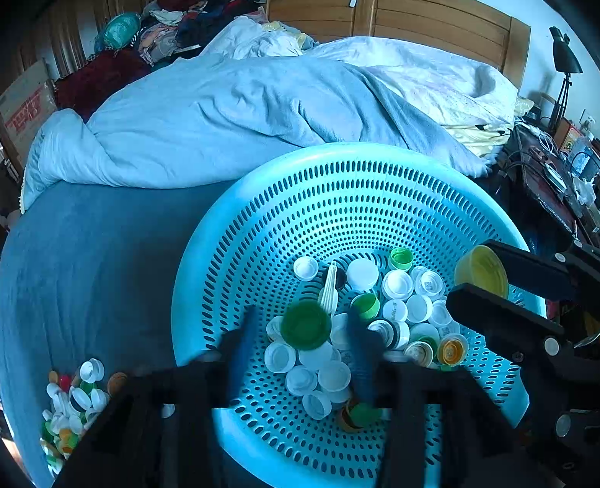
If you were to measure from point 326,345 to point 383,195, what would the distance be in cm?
20.2

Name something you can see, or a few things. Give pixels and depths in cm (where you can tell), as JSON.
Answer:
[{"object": "dark blue sheet", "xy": [88, 261]}, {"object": "dark green cap", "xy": [305, 325], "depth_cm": 22.3}, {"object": "pale blue perforated basket", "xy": [337, 177], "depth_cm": 28.2}, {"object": "rumpled light blue duvet", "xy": [222, 120], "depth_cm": 43.0}, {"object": "wooden headboard", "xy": [413, 20]}]

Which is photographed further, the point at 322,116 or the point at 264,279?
the point at 322,116

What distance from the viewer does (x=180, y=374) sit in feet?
0.218

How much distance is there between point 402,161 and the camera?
26.2cm

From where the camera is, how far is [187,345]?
0.145 m

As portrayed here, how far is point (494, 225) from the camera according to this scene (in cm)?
20.7

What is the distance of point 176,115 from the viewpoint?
452 millimetres

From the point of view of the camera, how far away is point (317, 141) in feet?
1.281

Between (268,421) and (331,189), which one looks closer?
(268,421)

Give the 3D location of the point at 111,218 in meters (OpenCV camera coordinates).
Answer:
(-0.412, -0.061, 0.390)

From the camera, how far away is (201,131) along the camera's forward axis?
437mm

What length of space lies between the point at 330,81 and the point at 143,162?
440 mm

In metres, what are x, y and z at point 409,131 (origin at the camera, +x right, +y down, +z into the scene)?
(0.200, -0.207, 0.362)

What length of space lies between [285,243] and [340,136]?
0.223 m

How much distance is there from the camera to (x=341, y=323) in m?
0.232

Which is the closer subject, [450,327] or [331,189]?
[450,327]
